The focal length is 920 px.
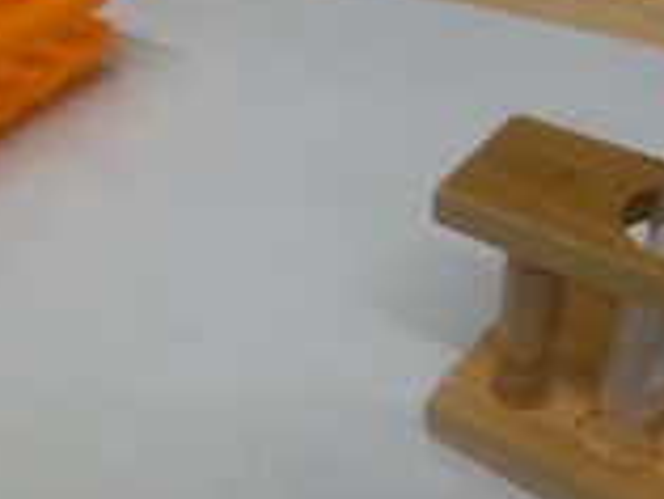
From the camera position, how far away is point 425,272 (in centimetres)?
29.9

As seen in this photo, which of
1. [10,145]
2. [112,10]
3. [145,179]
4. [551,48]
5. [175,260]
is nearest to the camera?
[175,260]

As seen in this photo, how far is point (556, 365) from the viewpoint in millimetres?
248

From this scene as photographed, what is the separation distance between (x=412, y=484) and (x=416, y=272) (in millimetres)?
79

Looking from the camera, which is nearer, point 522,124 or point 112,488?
point 522,124

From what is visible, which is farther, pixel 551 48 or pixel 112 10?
pixel 112 10

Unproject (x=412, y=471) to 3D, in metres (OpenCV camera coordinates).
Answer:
(0.020, 0.058, 0.244)

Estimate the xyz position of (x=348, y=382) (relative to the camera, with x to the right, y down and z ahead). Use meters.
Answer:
(0.004, 0.038, 0.267)

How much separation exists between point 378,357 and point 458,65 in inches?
6.53

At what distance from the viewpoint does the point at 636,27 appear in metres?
0.445

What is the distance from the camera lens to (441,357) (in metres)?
0.273

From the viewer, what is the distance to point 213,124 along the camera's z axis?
37.1 cm

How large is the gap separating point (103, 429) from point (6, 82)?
6.91 inches

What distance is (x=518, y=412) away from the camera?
239 millimetres

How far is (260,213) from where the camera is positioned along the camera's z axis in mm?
328

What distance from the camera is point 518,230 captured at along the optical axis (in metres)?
0.188

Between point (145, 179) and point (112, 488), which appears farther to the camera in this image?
point (145, 179)

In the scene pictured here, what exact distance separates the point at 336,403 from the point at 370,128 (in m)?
0.135

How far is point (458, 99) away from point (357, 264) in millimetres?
103

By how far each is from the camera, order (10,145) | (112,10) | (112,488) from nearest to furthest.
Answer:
(112,488), (10,145), (112,10)

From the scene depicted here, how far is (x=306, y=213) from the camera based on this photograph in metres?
0.326

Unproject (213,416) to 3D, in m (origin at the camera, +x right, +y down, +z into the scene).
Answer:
(-0.034, 0.048, 0.261)

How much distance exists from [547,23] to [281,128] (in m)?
0.134
